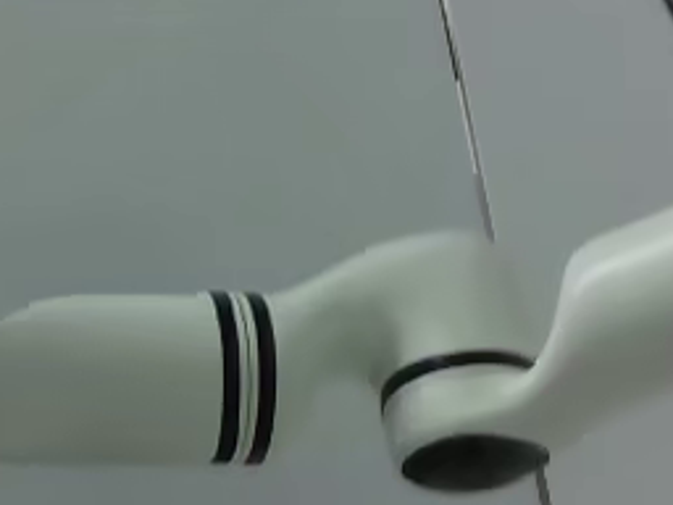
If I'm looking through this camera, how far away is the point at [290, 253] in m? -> 0.811m
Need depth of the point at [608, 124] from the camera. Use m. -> 0.819m
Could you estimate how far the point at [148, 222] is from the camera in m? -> 0.809m
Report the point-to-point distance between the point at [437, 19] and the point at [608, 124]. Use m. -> 0.101m
